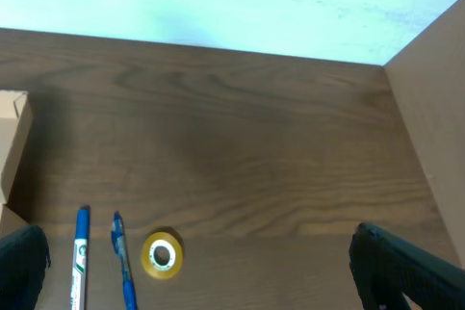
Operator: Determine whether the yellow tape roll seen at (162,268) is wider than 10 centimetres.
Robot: No.
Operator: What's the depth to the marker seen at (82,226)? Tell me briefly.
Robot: I'd estimate 41 centimetres.
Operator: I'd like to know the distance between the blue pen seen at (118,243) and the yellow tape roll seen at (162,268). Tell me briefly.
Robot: I'd say 7 centimetres.
